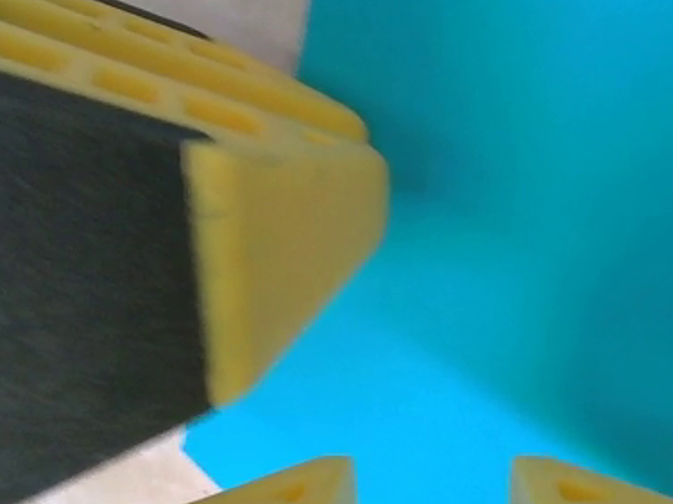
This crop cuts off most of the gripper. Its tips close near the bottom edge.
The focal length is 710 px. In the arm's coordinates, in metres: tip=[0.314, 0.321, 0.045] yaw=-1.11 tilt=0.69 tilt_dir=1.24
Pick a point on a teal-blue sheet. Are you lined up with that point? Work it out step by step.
Teal-blue sheet: pixel (634, 27)
Where the gripper would land if lowered vertically: (531, 429)
Error right in the image ≈ 0.019 m
Error up in the image ≈ 0.066 m
Image right, in the arm's axes = (cos(yaw), sin(yaw)) = (cos(-1.11), sin(-1.11)) = (0.445, -0.896)
Image up, in the arm's axes = (-sin(yaw), cos(yaw)) = (0.896, 0.445)
Move = error right × image right + error up × image up = 0.019 × (0.445, -0.896) + 0.066 × (0.896, 0.445) = (0.068, 0.012) m
New position = tip + move = (0.314, 0.321) + (0.068, 0.012) = (0.382, 0.333) m
Length of the move = √(0.068² + 0.012²) = 0.069 m
Lined up (within 0.02 m)? 0.069 ≥ 0.02, so no
